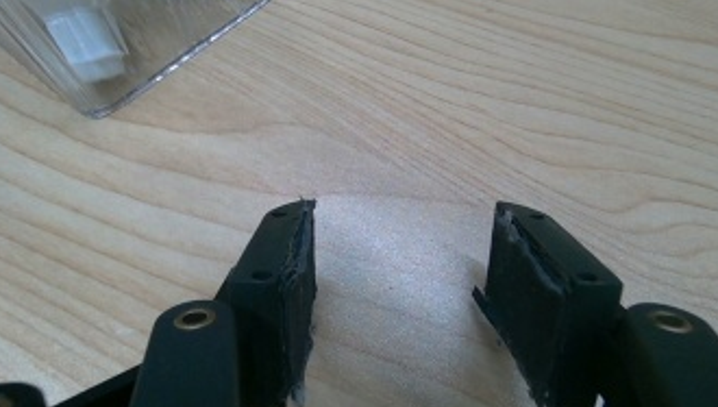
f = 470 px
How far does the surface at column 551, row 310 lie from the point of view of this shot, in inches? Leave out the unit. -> 2.8
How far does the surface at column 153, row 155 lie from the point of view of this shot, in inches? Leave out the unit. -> 5.2
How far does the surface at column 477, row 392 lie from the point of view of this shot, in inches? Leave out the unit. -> 3.9
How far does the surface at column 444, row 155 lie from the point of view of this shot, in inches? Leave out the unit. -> 5.1
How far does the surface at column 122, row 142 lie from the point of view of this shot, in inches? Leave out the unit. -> 5.4
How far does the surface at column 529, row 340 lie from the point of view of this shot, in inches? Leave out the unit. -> 3.1
